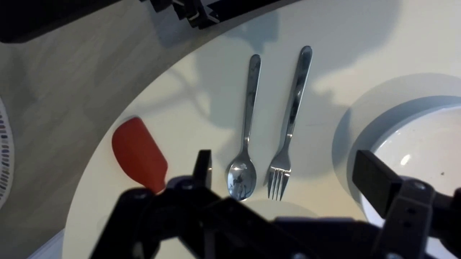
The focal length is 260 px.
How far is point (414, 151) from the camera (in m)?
0.303
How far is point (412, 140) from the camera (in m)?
0.299
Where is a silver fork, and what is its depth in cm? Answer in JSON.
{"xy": [279, 171], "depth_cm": 34.9}
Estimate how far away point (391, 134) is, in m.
0.284
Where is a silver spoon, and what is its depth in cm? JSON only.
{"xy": [242, 171], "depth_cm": 35.6}
